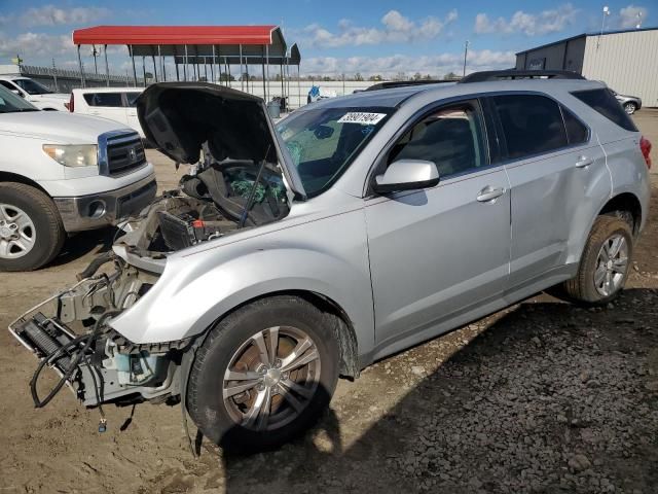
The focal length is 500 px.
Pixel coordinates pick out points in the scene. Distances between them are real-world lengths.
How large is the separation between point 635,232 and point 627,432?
7.42ft

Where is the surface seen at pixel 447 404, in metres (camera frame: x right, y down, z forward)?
(0.70, 0.93, 2.96)

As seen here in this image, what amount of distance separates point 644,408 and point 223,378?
237 centimetres

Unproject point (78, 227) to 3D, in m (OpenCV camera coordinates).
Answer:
(-2.44, -0.19, 4.91)

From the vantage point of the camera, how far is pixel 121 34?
1877 cm

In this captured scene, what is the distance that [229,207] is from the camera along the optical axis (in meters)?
2.98

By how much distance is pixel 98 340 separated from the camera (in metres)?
2.56

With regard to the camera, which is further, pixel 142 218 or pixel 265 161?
pixel 142 218

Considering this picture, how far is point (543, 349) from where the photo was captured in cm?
356

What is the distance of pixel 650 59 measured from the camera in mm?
36500

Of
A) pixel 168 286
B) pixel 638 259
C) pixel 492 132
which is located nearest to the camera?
pixel 168 286

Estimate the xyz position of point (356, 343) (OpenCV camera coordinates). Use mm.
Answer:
(148, 523, 2738)

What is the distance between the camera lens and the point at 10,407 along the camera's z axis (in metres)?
2.98

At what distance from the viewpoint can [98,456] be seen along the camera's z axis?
2.60m

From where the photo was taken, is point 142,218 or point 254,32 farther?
point 254,32

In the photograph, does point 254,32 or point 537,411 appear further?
point 254,32

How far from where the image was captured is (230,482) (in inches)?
95.0

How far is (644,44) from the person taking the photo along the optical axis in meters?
36.8

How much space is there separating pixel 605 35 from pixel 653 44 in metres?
3.42

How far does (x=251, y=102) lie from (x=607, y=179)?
277 centimetres

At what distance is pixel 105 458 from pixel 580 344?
3151 millimetres

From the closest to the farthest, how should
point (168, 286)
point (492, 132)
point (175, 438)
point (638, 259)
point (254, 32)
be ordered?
point (168, 286), point (175, 438), point (492, 132), point (638, 259), point (254, 32)

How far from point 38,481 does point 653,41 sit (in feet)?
147
